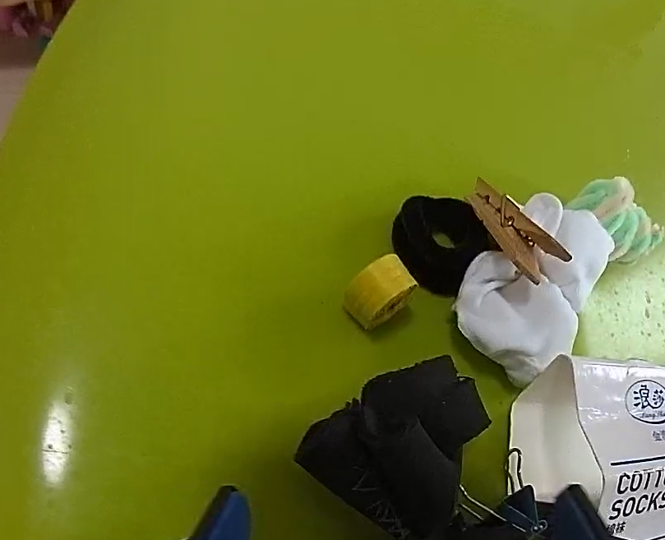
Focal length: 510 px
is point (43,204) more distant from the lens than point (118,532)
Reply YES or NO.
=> YES.
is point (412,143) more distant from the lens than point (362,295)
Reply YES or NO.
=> YES.
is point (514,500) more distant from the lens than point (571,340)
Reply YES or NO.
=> NO.
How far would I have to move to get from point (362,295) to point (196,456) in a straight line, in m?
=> 0.07 meters.
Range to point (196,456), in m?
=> 0.14 meters.
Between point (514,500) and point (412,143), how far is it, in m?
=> 0.14 meters.
